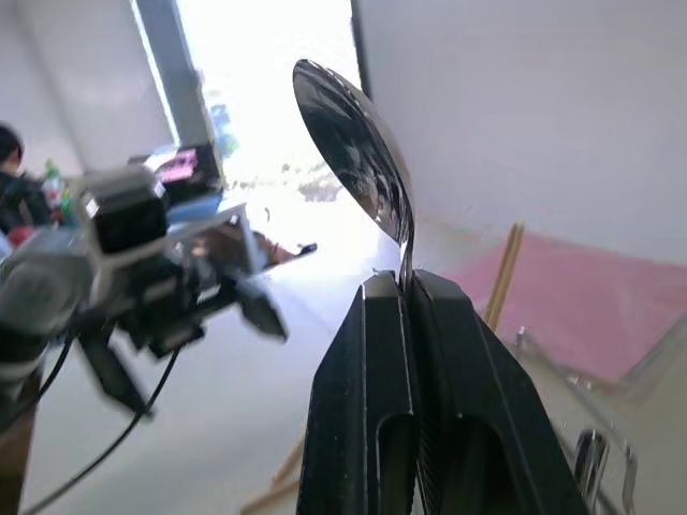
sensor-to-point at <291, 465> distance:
42 cm
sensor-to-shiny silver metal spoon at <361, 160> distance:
11 cm
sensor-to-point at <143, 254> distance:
27 cm
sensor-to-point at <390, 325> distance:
7 cm
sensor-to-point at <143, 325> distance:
30 cm
